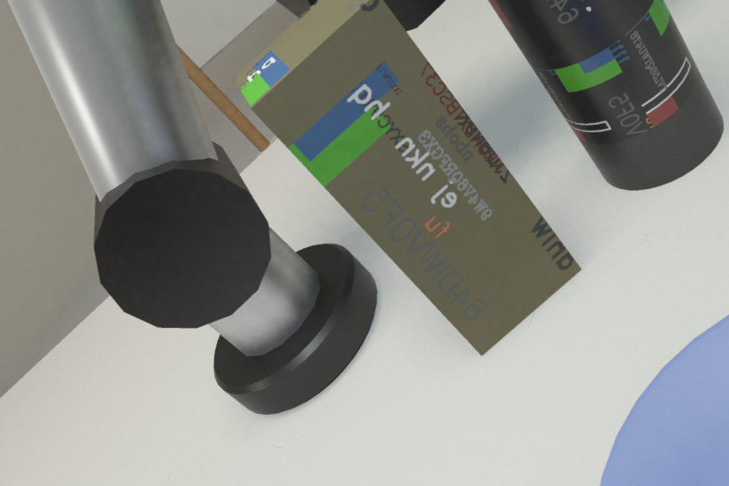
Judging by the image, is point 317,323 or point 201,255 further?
point 317,323

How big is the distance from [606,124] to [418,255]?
5.14 inches

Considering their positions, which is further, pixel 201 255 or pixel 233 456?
pixel 233 456

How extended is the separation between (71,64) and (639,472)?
35.1 cm

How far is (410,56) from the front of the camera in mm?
335

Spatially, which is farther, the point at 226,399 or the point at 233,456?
the point at 226,399

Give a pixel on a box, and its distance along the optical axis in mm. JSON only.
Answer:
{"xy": [408, 165], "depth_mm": 357}

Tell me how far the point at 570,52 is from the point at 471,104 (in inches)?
10.51

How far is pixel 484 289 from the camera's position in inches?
15.76

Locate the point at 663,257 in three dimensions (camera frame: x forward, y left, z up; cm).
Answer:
(38.4, -16.0, -0.8)

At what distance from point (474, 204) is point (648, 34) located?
0.125 meters

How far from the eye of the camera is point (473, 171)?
1.210 feet

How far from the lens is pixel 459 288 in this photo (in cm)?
39.5

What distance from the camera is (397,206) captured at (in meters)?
0.364

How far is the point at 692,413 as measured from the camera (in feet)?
0.973

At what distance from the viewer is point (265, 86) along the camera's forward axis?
1.080 feet

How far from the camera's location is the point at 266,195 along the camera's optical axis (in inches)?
31.66

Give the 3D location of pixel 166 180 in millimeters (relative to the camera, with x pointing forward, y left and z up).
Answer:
(416, 115, 36)
